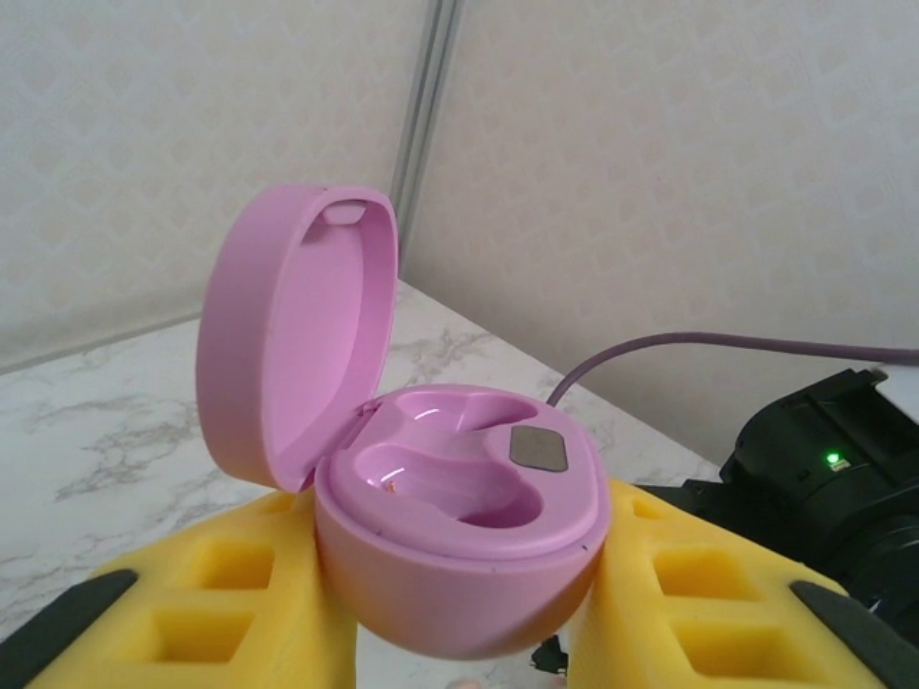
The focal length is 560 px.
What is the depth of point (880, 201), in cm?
58.2
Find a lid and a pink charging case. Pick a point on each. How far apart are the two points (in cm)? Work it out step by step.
Lid: pixel (302, 287), depth ≈ 10.2 cm
Pink charging case: pixel (464, 495), depth ≈ 8.5 cm
Difference in the image plane ≈ 4.4 cm
Depth difference = 10.2 − 8.5 = 1.7 cm
Distance = √(difference in the image plane² + depth difference²) = √(4.4² + 1.7²) = 4.7 cm
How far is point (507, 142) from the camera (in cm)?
80.2
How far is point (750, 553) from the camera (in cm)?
7.1
